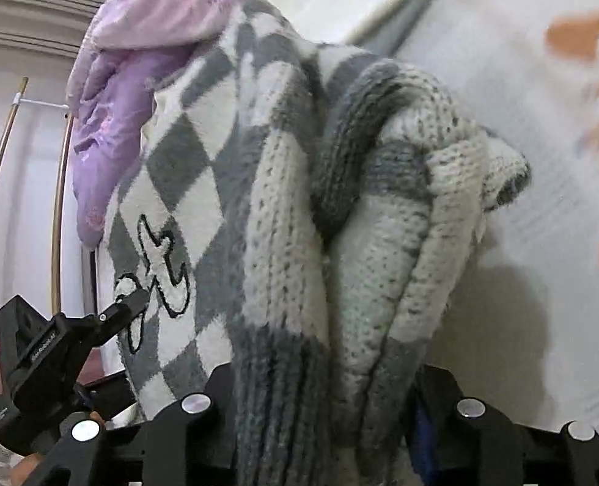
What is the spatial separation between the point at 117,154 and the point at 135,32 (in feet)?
1.10

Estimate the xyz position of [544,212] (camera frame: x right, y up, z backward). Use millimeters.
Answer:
(171, 22, -223)

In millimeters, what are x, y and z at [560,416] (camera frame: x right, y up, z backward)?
(182, -125, -197)

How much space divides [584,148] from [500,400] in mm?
195

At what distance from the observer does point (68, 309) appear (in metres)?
1.75

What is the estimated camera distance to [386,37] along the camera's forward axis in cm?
34.6

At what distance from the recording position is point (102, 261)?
3.666 ft

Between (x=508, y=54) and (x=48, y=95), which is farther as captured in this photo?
(x=48, y=95)

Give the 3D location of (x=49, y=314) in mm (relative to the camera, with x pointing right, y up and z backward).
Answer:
(-1446, -404, -1784)

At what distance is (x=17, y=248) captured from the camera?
182.0cm

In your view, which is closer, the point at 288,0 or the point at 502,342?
the point at 502,342

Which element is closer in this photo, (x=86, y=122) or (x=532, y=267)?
(x=532, y=267)

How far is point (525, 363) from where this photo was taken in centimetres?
22.4

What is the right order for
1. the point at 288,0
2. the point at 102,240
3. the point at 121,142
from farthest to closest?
the point at 102,240 > the point at 121,142 > the point at 288,0

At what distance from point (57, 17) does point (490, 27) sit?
3.36 m

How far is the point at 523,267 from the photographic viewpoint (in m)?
0.23

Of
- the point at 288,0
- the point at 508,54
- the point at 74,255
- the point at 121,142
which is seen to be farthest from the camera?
the point at 74,255

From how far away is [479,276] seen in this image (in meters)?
0.26

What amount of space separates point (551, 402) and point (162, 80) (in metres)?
0.86

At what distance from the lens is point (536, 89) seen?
9.08 inches

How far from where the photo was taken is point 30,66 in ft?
7.97

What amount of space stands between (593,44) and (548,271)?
182 millimetres

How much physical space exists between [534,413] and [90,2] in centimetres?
343.8
